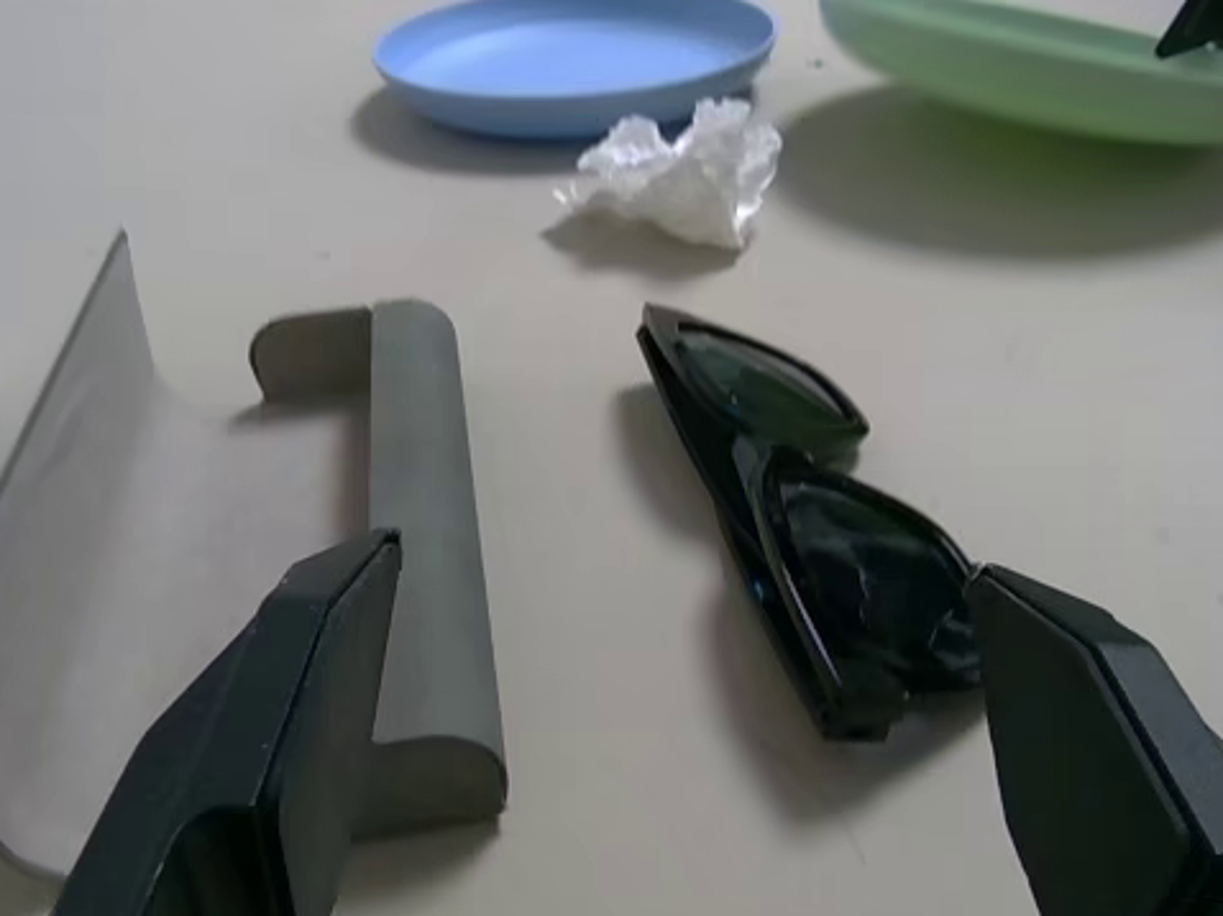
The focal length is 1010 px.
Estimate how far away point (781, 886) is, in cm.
17.7
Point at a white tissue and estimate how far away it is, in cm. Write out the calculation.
Pixel: (702, 182)
Opposite edges: (599, 143), (766, 183)
Size in the image = √((766 - 599)² + (183 - 143)²) = 172 px
Actual size ≈ 6.2 cm
Depth = focal length · actual size / size in the image = 1010 · 6.2 / 172 = 36.4 cm
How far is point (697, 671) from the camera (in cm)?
21.5
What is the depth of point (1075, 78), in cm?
35.5
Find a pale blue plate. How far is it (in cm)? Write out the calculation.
Pixel: (530, 65)
Opposite edges: (374, 61), (763, 61)
Size in the image = 763 - 374 = 389 px
Actual size ≈ 18.4 cm
Depth = focal length · actual size / size in the image = 1010 · 18.4 / 389 = 47.8 cm
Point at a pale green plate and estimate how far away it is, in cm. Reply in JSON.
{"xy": [1019, 65], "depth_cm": 36.1}
